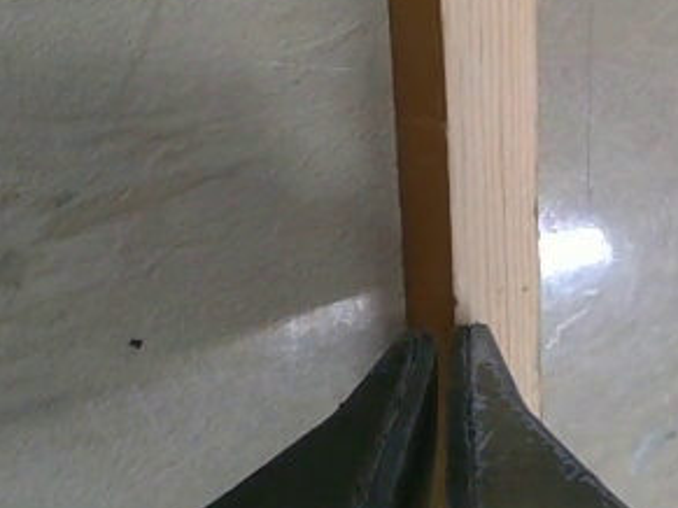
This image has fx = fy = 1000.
**Could you estimate how far the point at x=385, y=429 is from the camera? I need it in inches.**
4.0 inches.

**Tell me how far into the scene the point at x=22, y=278 sits, measured from the camera. I need it in inches.**
5.8 inches.

**Using depth, how far is the point at x=136, y=194 from the point at x=182, y=485? I need it in inches.**
1.9 inches.

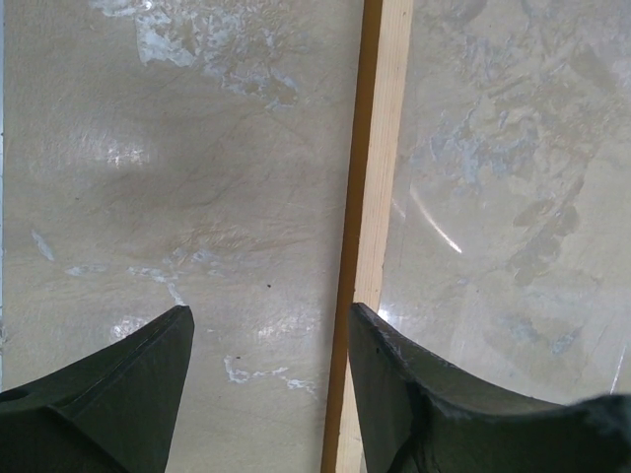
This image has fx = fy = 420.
**Could you estimate how far the point at x=107, y=104 is from the camera? I need it in inches.**
6.8 inches.

**Tell me how far into the scene the point at x=0, y=33 sits, measured from the camera. I need it in inches.**
6.2 inches.

**Using depth, how far is the point at x=263, y=260 from the point at x=107, y=104? I need it in inches.**
3.9 inches.

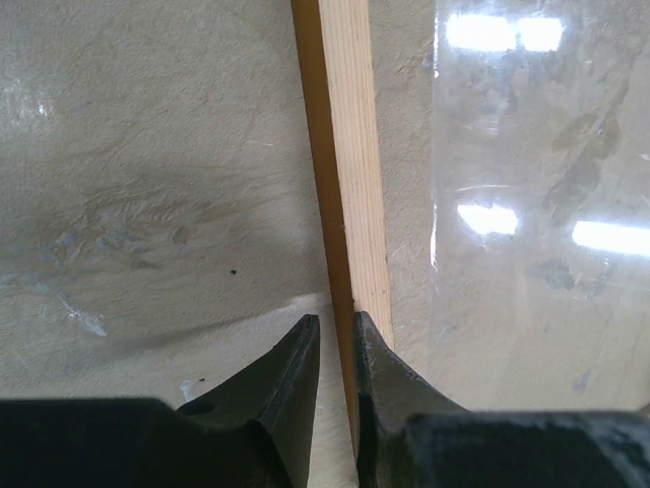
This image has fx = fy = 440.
**Could you estimate how far the point at x=629, y=315 is from the camera? I need it in inches.**
10.3 inches.

**Tell me how far into the scene the point at x=144, y=366 sits, measured from the camera. I need it in inches.**
5.8 inches.

**Using depth, how far is the point at x=625, y=380 from the point at x=649, y=310? I need it in inches.**
2.1 inches.

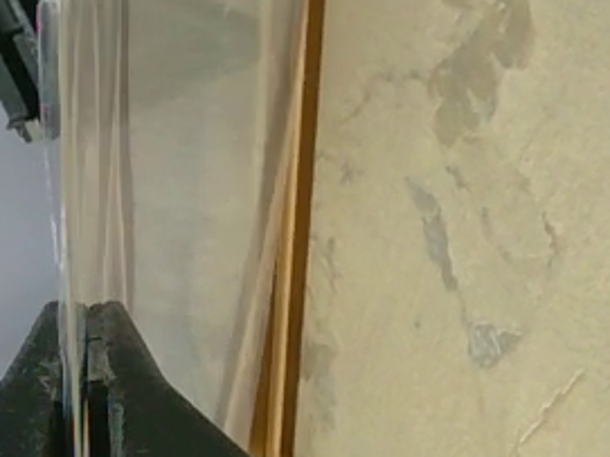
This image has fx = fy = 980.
**Could you estimate how far the point at x=552, y=131 is from the camera? I need it in inches.**
9.6 inches.

**Tell me how far into the scene the point at x=557, y=203 sits, measured from the camera. I need it in inches.**
9.6 inches.

**Using depth, how far is the point at x=552, y=131 from the point at x=500, y=79? I need it in inches.**
1.0 inches.

